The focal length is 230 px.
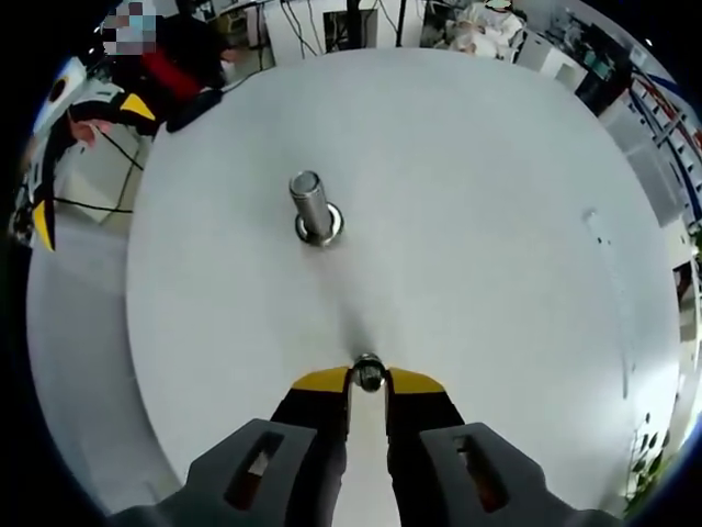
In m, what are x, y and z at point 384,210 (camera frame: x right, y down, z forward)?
(0.021, -0.048, 0.188)

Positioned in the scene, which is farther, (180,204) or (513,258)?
(180,204)

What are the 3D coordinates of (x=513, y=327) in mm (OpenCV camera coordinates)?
(129, 50, 159)

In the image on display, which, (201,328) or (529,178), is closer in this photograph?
(201,328)

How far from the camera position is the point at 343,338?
0.159 metres

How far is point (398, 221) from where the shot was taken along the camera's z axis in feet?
0.608

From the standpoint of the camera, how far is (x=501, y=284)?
170 mm

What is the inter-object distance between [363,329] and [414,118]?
237 millimetres

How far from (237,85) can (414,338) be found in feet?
1.512

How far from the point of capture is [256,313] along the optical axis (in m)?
0.164

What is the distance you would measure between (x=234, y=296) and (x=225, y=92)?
36.2cm

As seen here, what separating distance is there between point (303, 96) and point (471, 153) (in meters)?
0.225

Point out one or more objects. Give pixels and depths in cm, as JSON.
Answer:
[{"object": "white round table", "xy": [494, 220], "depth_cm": 18.7}]

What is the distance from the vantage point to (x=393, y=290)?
169mm

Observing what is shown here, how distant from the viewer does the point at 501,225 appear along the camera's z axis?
0.609 ft

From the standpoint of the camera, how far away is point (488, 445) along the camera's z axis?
44 millimetres

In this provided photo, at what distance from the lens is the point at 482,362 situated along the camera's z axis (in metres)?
0.152

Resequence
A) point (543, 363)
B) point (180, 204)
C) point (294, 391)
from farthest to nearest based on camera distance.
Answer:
point (180, 204), point (543, 363), point (294, 391)
